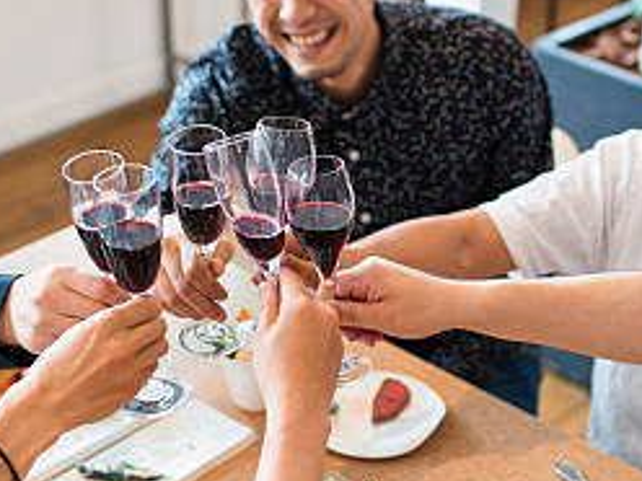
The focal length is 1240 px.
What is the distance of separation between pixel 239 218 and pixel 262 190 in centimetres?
5

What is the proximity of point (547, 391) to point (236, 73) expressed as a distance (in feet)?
4.73

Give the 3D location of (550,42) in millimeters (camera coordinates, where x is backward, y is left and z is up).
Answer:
(-3365, -628, 542)

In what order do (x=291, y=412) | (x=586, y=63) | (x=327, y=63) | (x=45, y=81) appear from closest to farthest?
1. (x=291, y=412)
2. (x=327, y=63)
3. (x=586, y=63)
4. (x=45, y=81)

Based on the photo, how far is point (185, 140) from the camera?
1592 millimetres

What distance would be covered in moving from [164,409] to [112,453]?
0.09 metres

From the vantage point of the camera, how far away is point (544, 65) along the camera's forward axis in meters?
3.32

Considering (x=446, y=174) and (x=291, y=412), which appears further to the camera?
(x=446, y=174)

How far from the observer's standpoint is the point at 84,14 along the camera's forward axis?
465 cm

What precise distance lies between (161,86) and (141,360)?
148 inches

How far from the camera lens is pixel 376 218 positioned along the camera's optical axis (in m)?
2.25

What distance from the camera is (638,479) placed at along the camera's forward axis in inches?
61.5

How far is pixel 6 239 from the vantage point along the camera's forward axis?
396cm

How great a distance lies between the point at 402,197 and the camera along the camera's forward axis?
7.29 feet

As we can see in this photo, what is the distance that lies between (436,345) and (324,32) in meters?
0.59

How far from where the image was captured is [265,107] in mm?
2198

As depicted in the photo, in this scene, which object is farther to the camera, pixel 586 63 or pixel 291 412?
pixel 586 63

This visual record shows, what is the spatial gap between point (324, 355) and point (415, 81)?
1.02 metres

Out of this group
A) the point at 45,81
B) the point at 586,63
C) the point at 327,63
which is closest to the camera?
the point at 327,63

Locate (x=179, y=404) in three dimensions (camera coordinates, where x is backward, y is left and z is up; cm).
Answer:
(-167, 19, -22)

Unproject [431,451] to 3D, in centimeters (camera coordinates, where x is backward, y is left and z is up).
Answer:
(-161, -14, -27)

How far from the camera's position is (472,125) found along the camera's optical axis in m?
2.20

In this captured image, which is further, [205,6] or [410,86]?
[205,6]
